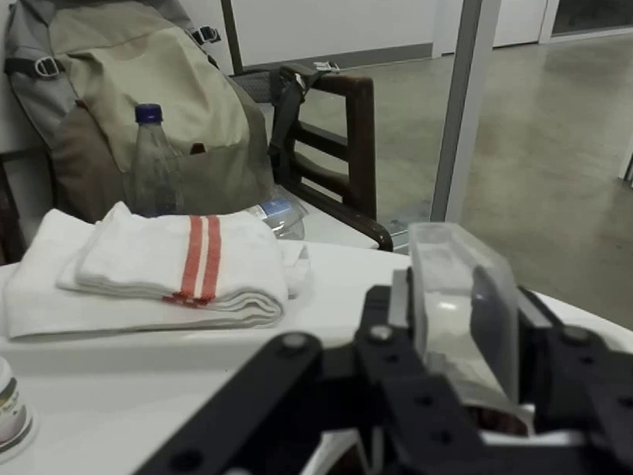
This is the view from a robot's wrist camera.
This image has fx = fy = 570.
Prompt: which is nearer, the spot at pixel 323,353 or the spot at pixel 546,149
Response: the spot at pixel 323,353

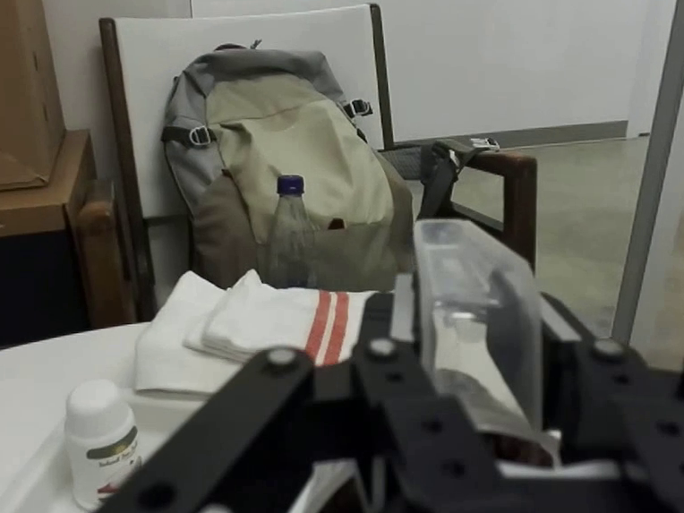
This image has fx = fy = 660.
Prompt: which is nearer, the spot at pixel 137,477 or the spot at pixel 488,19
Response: the spot at pixel 137,477

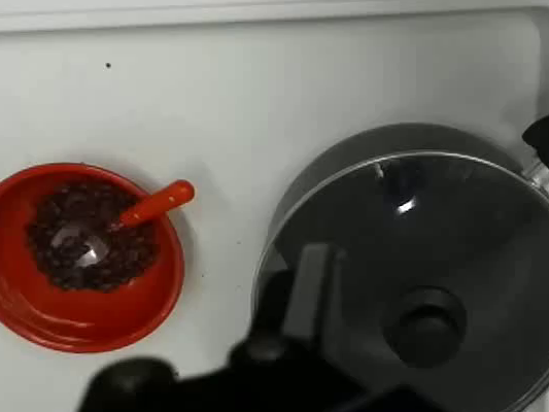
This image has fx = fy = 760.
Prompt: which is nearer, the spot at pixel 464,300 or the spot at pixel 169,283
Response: the spot at pixel 464,300

